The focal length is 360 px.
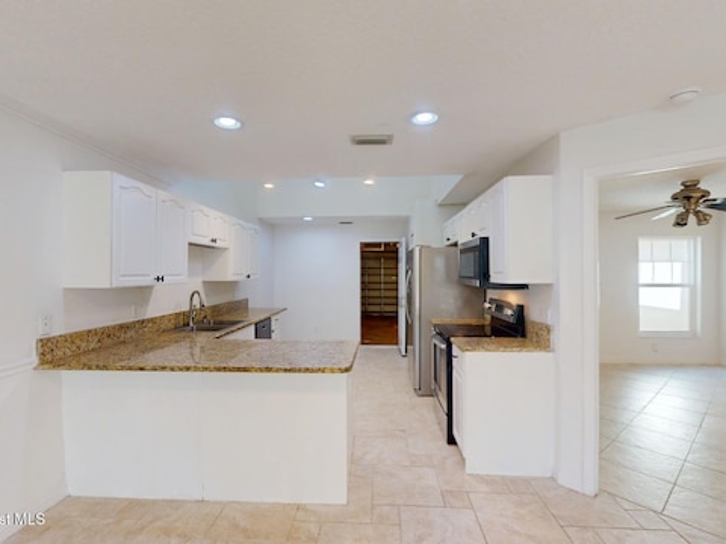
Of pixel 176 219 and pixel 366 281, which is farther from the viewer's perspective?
pixel 366 281

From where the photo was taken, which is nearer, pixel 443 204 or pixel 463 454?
pixel 463 454

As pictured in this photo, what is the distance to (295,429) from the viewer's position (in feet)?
7.30

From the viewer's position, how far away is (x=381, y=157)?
287cm

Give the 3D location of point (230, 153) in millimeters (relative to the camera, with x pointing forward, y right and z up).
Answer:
(2750, -1033, 924)

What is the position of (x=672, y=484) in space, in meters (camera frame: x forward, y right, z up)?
(2.49, 2.11, -1.45)

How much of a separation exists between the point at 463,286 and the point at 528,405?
1886mm

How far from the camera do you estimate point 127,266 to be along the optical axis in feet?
7.98

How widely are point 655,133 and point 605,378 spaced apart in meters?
3.81

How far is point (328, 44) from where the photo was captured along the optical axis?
1.44 meters

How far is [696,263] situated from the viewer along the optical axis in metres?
5.43

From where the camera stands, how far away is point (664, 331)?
18.0ft

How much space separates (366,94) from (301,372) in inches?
61.5

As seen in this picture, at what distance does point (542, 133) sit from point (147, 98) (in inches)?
95.0

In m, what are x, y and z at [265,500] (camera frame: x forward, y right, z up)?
(2.23, -0.62, -1.44)

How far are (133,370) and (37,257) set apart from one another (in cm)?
90

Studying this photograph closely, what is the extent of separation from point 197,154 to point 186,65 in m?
1.31

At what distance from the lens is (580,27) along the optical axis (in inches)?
53.9

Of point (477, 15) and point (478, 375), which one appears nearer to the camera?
point (477, 15)

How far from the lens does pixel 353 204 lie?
5.88 meters

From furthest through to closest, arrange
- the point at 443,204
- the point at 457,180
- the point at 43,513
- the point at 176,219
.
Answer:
the point at 443,204
the point at 457,180
the point at 176,219
the point at 43,513

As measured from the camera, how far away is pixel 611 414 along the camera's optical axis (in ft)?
12.1

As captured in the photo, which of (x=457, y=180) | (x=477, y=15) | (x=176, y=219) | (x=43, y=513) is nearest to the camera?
(x=477, y=15)
